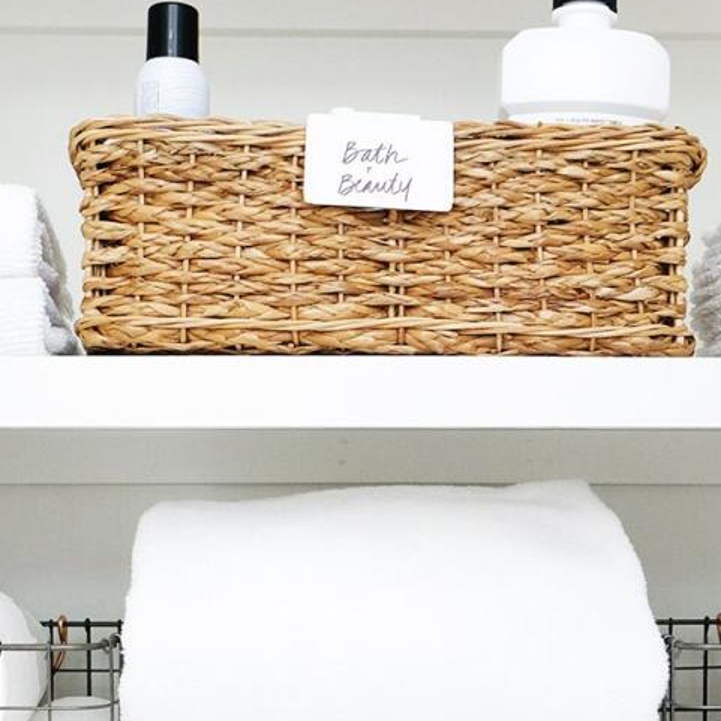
Question: The woven wicker basket seen at (384, 275): how long, in feet? Reply in plain English.
Answer: 1.1 feet.

